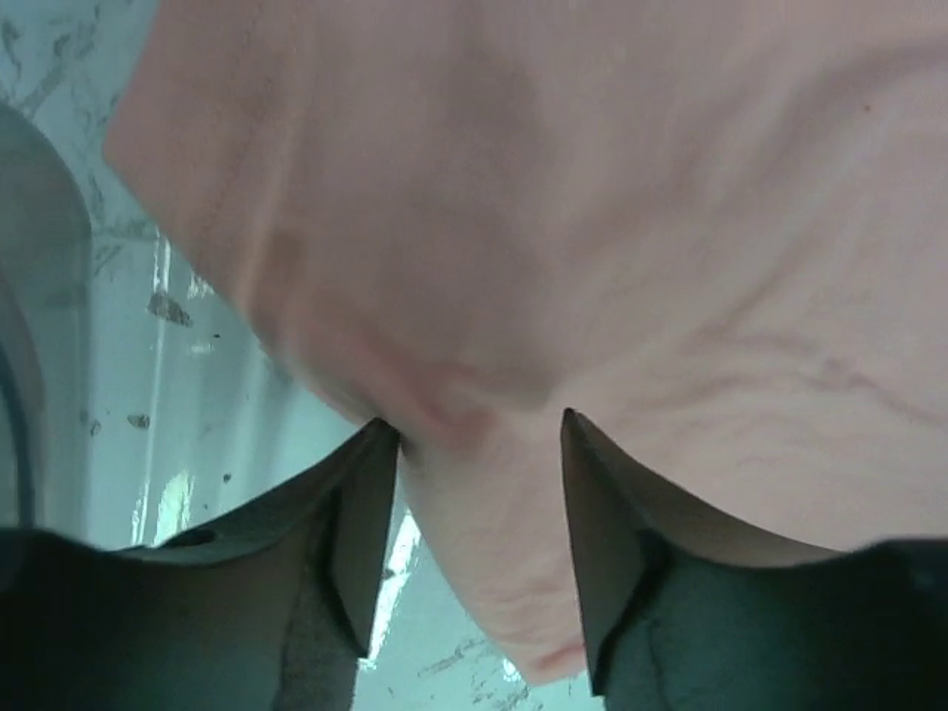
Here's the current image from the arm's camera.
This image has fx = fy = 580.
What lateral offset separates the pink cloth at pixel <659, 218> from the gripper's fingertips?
4.8 centimetres right.

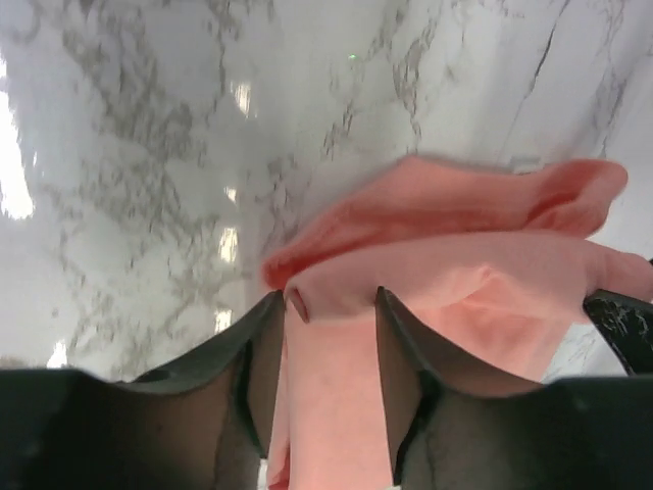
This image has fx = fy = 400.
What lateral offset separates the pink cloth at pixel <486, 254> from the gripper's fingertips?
6.7 centimetres right.

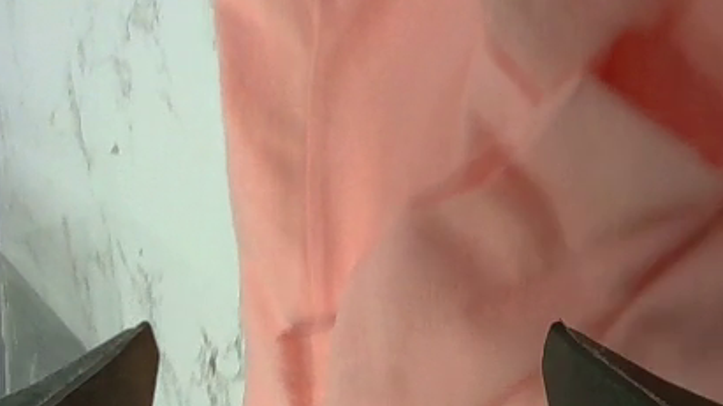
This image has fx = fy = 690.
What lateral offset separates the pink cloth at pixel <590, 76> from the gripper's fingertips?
5.3 centimetres right.

